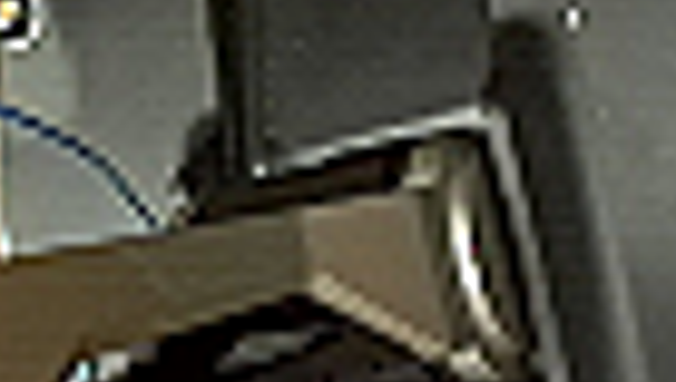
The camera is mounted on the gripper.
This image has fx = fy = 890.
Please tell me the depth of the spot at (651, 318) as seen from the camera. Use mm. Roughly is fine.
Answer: 419 millimeters
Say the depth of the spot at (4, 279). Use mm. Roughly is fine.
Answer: 213 millimeters
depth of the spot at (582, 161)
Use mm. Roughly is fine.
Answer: 436 millimeters
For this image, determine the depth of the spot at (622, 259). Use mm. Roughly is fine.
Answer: 426 millimeters
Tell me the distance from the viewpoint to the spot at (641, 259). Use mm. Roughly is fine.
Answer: 422 millimeters
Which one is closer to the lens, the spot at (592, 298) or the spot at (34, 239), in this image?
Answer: the spot at (592, 298)
